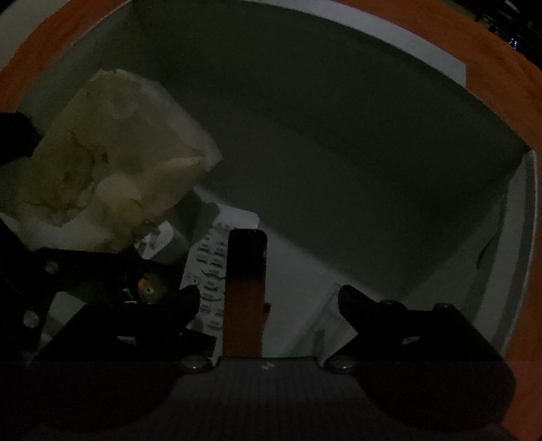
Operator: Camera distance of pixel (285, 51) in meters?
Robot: about 0.163 m
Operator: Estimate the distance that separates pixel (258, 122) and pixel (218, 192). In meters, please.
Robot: about 0.088 m
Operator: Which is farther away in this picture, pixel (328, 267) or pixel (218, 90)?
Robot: pixel (218, 90)
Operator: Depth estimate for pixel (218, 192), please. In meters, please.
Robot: about 0.238 m
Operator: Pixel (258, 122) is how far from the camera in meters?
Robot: about 0.254 m
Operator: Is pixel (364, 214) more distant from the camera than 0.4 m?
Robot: nope
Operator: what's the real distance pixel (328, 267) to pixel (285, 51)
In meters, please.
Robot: about 0.182 m
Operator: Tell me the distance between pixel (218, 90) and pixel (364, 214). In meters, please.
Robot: about 0.208 m
